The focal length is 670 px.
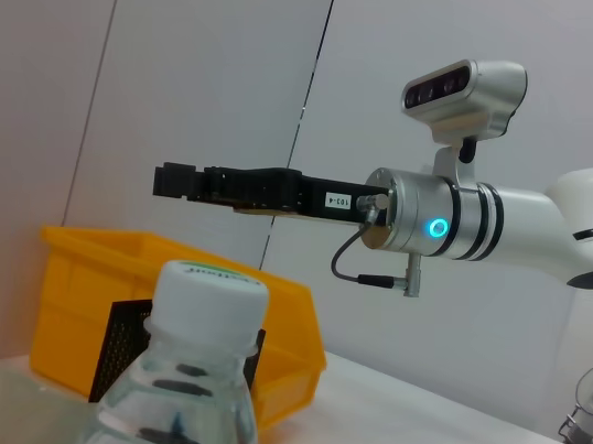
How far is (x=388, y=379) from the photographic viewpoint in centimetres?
85.8

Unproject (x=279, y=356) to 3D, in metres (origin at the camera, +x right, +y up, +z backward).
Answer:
(-0.015, -0.120, -0.597)

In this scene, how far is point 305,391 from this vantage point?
564 millimetres

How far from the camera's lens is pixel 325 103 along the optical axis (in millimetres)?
932

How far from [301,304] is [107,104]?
0.244 metres

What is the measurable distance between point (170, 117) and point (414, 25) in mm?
386

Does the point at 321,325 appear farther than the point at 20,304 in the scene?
Yes

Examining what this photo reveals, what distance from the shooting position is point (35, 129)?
1.715 ft

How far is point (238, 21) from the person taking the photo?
2.427ft

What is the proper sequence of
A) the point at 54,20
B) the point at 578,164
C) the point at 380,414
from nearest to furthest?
the point at 54,20 < the point at 380,414 < the point at 578,164

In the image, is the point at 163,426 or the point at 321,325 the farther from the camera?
the point at 321,325

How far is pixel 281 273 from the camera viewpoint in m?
0.954

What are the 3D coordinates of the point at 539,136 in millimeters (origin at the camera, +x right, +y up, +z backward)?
(300, 106, -843)

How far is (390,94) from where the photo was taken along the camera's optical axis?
903mm

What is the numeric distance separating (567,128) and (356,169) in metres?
0.265

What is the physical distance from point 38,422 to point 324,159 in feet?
2.029

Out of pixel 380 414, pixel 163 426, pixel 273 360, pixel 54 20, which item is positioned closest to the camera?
pixel 163 426

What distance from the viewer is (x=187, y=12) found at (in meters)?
0.657

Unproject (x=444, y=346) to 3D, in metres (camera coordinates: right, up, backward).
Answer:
(0.193, -0.163, -0.878)

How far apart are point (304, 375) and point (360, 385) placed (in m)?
0.267

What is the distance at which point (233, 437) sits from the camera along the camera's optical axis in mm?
186

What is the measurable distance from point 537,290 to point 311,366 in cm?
39.4

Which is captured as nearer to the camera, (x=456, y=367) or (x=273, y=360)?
(x=273, y=360)
